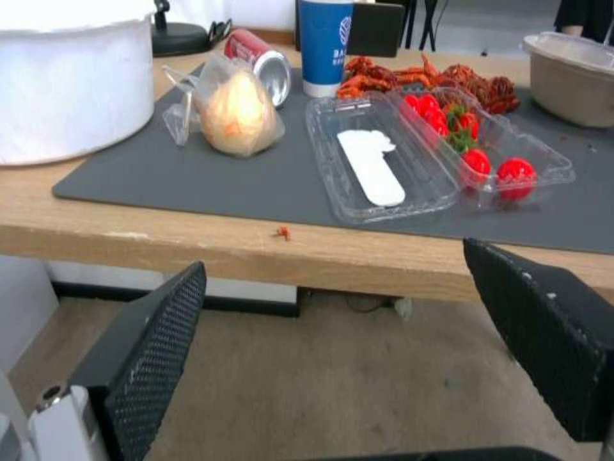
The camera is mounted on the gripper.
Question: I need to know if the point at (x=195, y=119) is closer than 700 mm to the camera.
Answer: yes

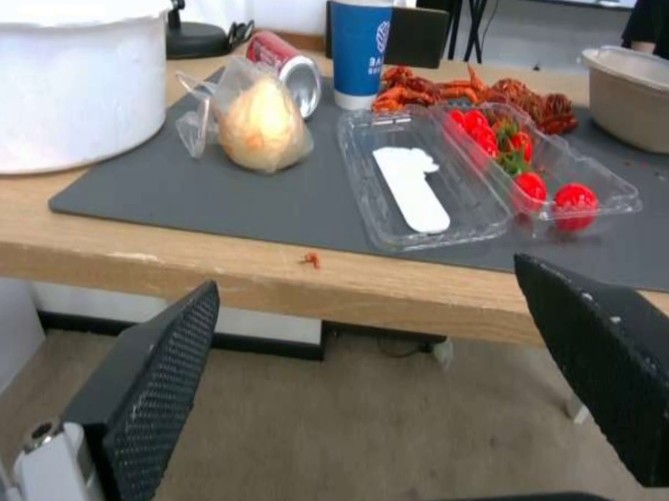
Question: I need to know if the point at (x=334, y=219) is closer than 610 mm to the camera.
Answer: yes

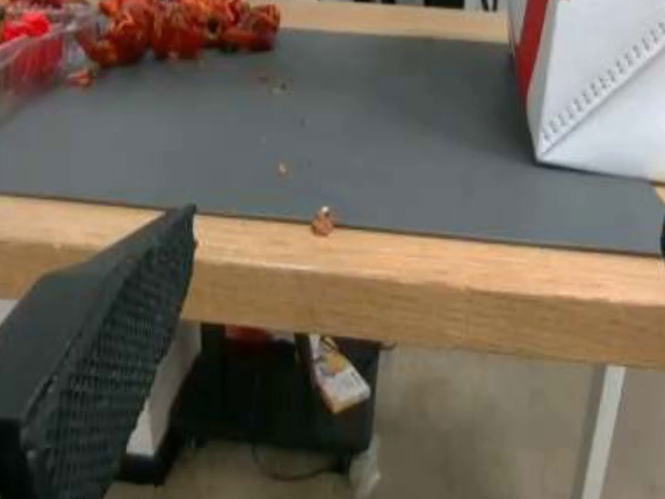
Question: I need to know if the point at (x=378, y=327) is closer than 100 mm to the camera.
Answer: no

